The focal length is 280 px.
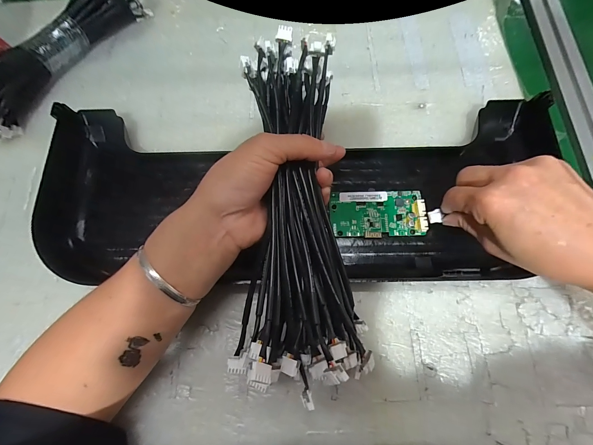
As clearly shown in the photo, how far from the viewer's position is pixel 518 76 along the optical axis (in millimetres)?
350

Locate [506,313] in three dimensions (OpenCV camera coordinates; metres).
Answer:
(0.197, 0.086, 0.263)

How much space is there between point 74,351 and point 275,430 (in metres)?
0.166

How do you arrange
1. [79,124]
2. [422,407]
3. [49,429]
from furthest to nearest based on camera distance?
[79,124]
[422,407]
[49,429]

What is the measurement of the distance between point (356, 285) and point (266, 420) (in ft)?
0.461

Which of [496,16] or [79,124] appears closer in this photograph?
[79,124]

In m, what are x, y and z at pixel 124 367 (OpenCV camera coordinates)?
(-0.118, 0.100, 0.192)

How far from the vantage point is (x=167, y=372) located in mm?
252

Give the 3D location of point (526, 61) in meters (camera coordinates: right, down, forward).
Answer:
(0.296, -0.207, 0.359)

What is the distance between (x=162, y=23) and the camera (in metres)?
0.386

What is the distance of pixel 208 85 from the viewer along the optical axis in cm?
35.3

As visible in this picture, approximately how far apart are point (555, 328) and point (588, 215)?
143mm

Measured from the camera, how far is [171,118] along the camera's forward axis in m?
0.336

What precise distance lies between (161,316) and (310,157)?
0.150 m

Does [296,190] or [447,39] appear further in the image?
[447,39]

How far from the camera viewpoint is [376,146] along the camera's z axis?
31.9cm

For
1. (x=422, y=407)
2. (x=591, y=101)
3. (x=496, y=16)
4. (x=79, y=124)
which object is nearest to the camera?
(x=422, y=407)

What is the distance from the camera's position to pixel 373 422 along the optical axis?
0.782 ft

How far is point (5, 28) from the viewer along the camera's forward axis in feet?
1.402

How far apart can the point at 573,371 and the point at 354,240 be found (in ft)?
0.727

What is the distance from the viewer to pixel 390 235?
0.280 m

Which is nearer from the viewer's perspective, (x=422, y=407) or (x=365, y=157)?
(x=422, y=407)

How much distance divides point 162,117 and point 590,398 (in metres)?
0.508
